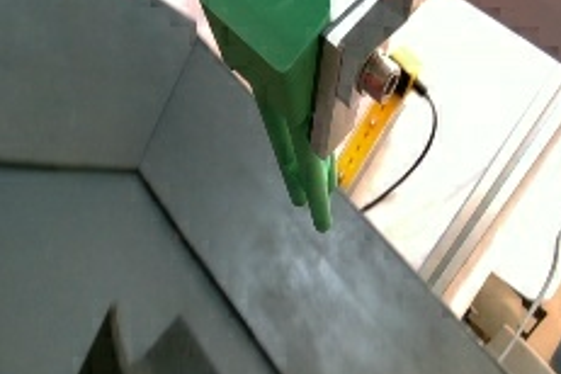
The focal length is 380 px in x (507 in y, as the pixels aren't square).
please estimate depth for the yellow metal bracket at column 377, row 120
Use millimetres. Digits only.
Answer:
585
